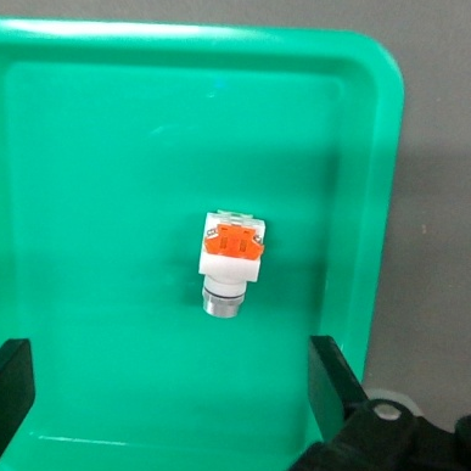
- Could you tell me how far to the left or right the green tray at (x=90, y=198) is from the fingers? A rough figure will do. Write numbers in words.
- left: six centimetres
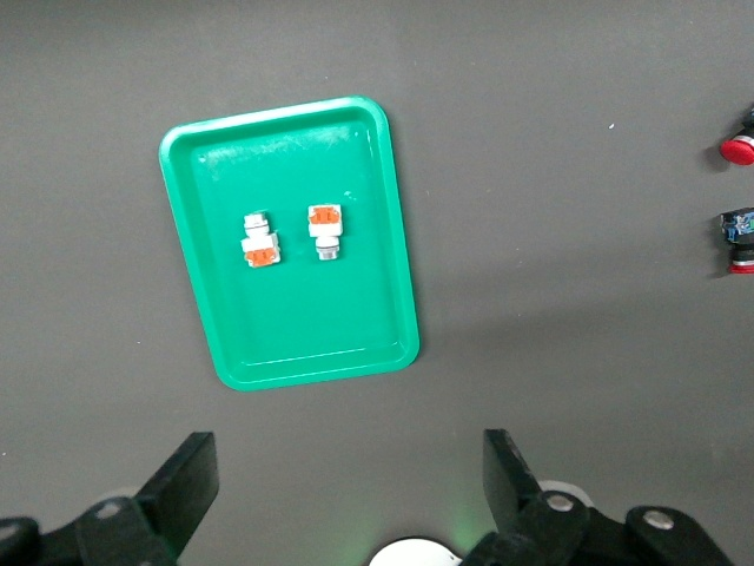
- Could you tell me how far to the left or right the green tray at (x=388, y=235) is from the fingers? A rough figure will do. Write numbers in words.
- right: two centimetres
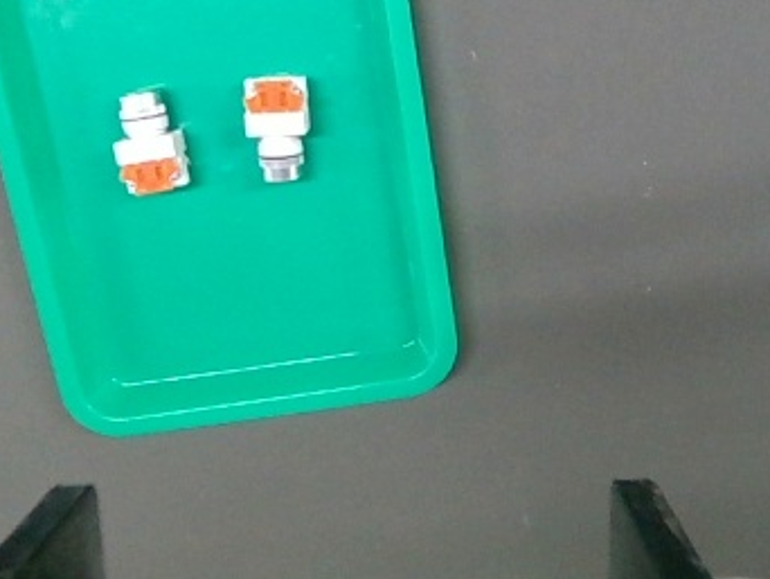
- Could you tell me how far to the left or right the tray at (x=253, y=314) is from the fingers? A rough figure will do. Write numbers in words.
- left: ten centimetres
